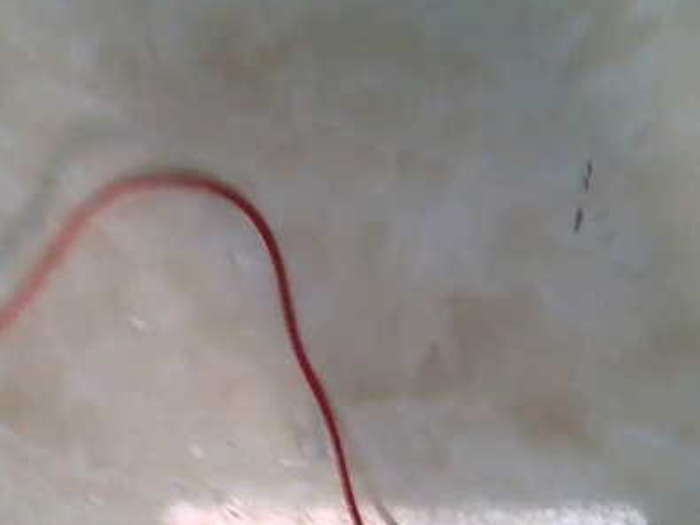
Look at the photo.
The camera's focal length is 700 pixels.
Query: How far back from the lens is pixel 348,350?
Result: 24.7 cm.
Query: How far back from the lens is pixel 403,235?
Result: 24.0 cm.
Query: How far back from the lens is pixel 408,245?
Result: 24.0 cm.
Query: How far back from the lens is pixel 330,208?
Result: 24.6 cm.
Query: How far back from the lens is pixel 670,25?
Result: 21.7 cm.
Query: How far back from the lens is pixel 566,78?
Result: 22.5 cm.
